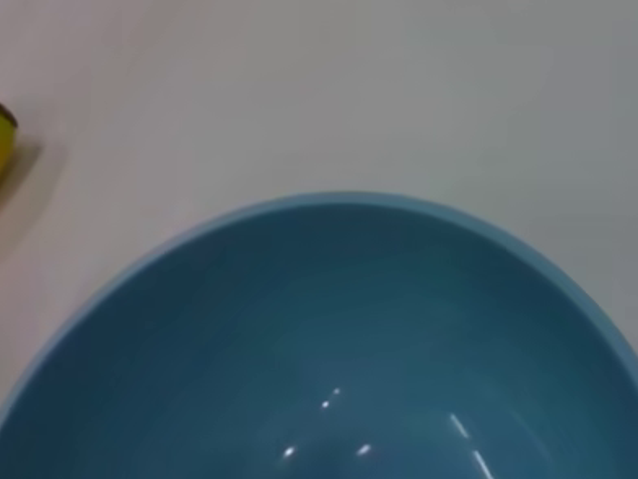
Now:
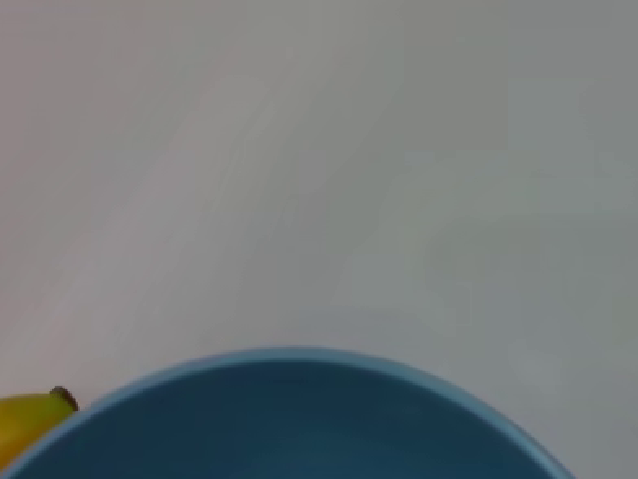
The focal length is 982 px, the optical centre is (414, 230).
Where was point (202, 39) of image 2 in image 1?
out of view
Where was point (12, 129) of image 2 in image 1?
out of view
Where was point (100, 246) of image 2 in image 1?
out of view
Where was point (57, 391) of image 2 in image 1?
out of view
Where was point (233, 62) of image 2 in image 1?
out of view
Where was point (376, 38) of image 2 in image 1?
out of view
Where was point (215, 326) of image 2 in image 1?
[166, 18]
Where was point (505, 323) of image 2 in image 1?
out of view
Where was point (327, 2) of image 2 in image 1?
out of view
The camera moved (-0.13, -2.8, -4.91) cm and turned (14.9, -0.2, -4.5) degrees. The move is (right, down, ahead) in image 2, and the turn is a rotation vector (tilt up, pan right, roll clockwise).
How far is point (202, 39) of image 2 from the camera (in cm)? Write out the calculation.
Same point in image 1: out of view, so can't triangulate
Depth ≈ 53.8 cm
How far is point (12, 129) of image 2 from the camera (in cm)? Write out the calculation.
Same point in image 1: out of view, so can't triangulate
Depth ≈ 53.4 cm
